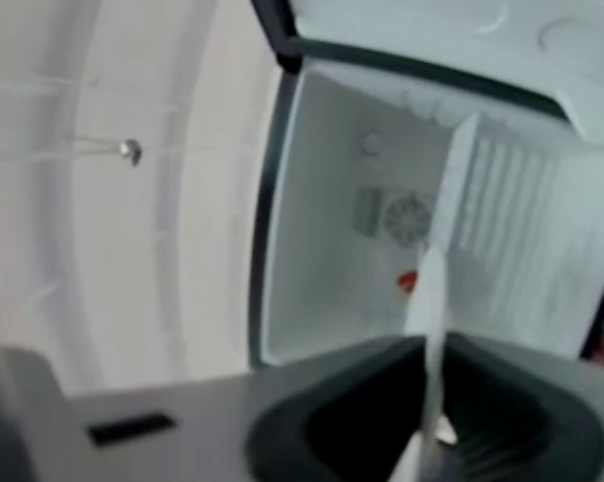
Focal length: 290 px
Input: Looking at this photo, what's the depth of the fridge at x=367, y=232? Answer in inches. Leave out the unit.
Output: 19.9
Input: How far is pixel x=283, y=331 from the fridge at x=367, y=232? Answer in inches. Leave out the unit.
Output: 8.6
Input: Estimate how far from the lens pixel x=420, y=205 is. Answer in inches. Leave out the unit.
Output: 17.8
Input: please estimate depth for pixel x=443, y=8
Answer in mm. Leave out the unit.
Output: 140
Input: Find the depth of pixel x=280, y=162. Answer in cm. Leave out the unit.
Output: 31.2
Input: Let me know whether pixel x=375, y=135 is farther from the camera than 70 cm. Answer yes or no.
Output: No.
